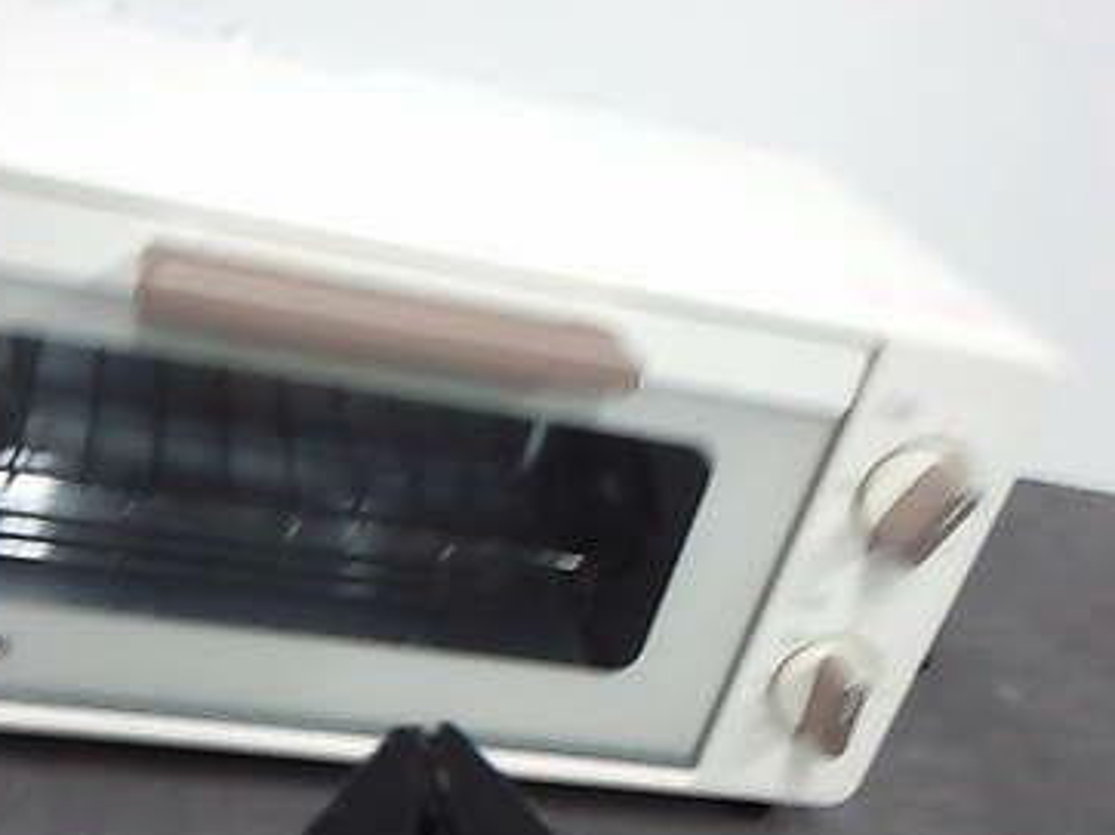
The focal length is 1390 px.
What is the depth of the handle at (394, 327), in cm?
36.9
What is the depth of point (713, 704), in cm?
47.9
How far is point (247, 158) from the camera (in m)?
0.400
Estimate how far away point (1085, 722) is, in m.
0.652
